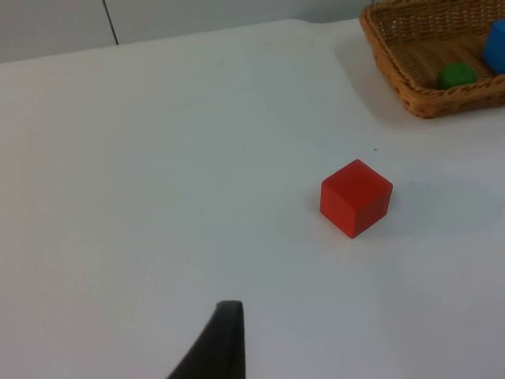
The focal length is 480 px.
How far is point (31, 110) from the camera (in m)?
0.638
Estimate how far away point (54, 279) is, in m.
0.467
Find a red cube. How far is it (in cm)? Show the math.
Pixel: (355, 193)
Opposite edges: (333, 222), (376, 173)
Apparent size = sqrt((376 - 333)^2 + (222 - 173)^2) = 65 px
Actual size ≈ 6.4 cm
Distance = focal length * actual size / apparent size = 480 * 6.4 / 65 = 47.3 cm
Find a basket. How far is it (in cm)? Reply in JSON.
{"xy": [416, 37], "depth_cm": 65.7}
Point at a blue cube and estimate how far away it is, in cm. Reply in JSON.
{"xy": [491, 49], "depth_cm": 60.4}
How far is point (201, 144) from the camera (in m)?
0.579
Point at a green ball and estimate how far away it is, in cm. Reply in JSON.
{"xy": [456, 74], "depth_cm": 55.5}
